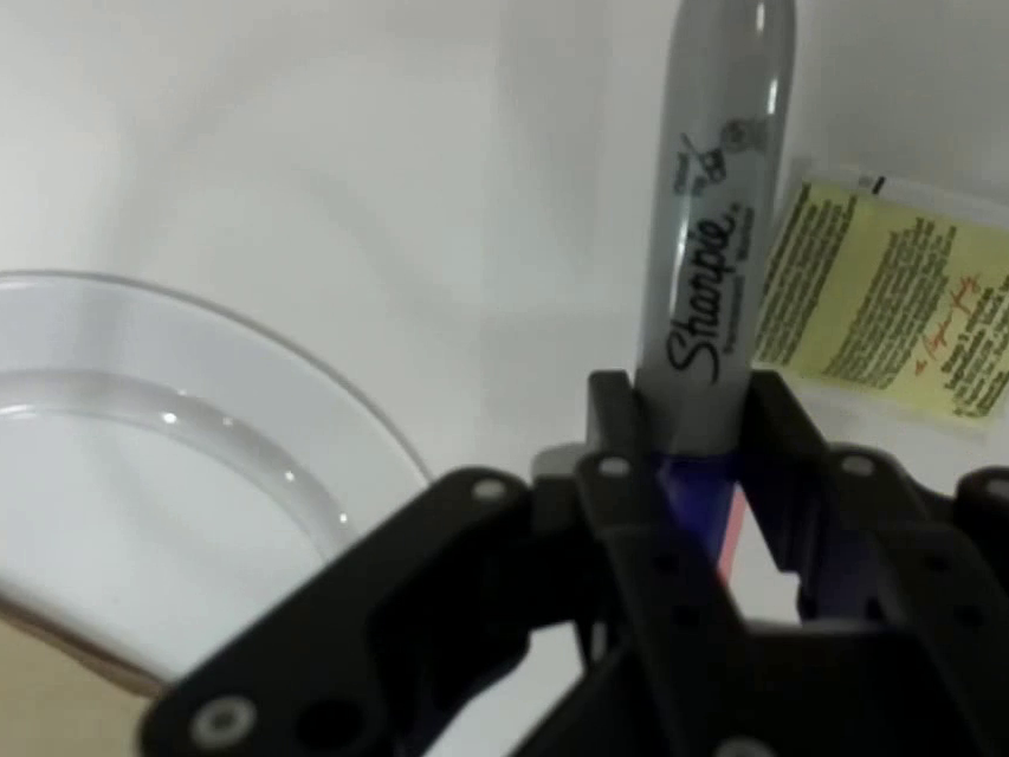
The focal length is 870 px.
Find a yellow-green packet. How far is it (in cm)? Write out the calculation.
Pixel: (922, 302)
Endpoints: (886, 400), (942, 211)
Span in the image = sqrt((942 - 886)^2 + (400 - 211)^2) = 197 px
Actual span ≈ 4.8 cm
Depth = focal length * actual span / span in the image = 870 * 4.8 / 197 = 21.2 cm
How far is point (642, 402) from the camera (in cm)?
16.3
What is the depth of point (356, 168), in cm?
18.8
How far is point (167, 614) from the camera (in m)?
0.247
